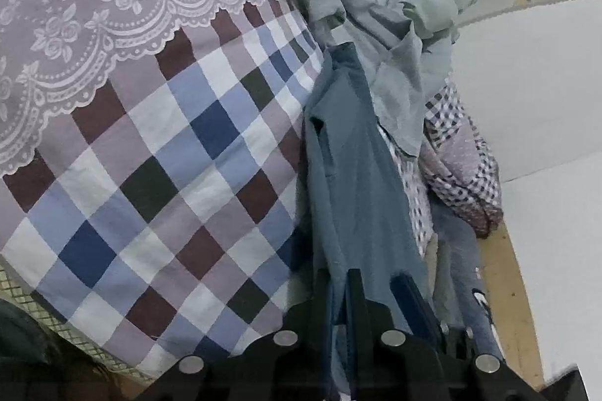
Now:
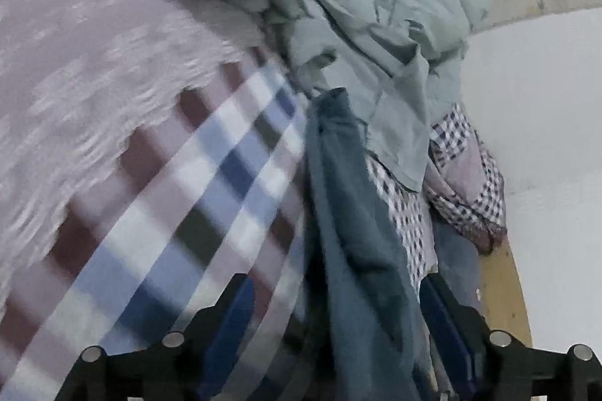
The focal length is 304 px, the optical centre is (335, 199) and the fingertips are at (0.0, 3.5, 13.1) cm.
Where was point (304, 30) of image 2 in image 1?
out of view
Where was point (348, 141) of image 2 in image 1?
[357, 80]
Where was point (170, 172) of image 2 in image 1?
[241, 42]
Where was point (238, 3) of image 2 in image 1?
out of view
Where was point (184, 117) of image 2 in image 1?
[246, 17]
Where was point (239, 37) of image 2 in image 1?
out of view
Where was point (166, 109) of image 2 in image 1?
[239, 8]
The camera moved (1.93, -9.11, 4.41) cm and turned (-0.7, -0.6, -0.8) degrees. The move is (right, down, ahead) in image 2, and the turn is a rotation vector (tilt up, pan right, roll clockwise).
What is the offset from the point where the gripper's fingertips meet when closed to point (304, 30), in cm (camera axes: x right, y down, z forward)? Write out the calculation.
In image 1: out of view, so can't triangulate
Depth by eye ≈ 27.7 cm
Right of the camera ≈ -3.1 cm
Down from the camera ≈ -17.5 cm
From the fingertips = (right, down, depth) - fingertips = (-3.1, -17.5, 27.7) - (0.0, 3.5, 13.1) = (-3.1, -21.0, 14.6) cm
If I closed now, would that point be between the fingertips? no
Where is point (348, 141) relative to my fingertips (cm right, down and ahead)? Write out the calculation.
In image 1: (357, 80)
Lens distortion: too large to triangulate
Depth by eye ≈ 30.8 cm
Right of the camera = (x - centre x) × depth / focal length = (348 - 335) × 30.8 / 304 = 1.3 cm
Down from the camera = (y - centre y) × depth / focal length = (141 - 199) × 30.8 / 304 = -5.9 cm
From the fingertips = (right, down, depth) - fingertips = (1.3, -5.9, 30.8) - (0.0, 3.5, 13.1) = (1.3, -9.4, 17.7) cm
If I closed now, would that point be between the fingertips? no
